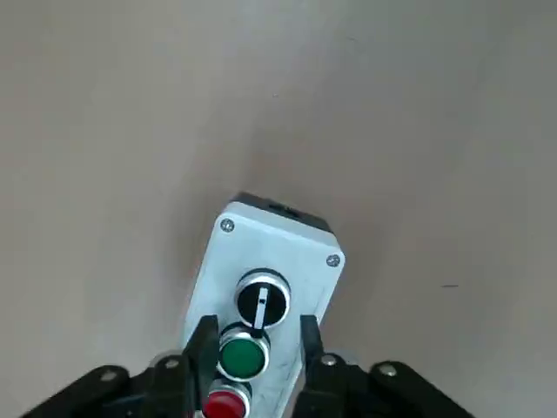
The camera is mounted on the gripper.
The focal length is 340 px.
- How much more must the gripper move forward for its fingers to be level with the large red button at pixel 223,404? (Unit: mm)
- 13 millimetres.
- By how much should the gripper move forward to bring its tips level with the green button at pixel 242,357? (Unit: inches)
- 0.5 inches.
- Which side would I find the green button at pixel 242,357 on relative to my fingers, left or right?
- Left.
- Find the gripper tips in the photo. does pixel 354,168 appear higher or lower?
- Higher.
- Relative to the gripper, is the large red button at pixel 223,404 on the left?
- Yes.
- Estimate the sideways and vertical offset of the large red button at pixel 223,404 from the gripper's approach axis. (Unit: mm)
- Left by 21 millimetres, then down by 48 millimetres.
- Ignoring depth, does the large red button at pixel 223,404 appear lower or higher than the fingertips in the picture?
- Lower.
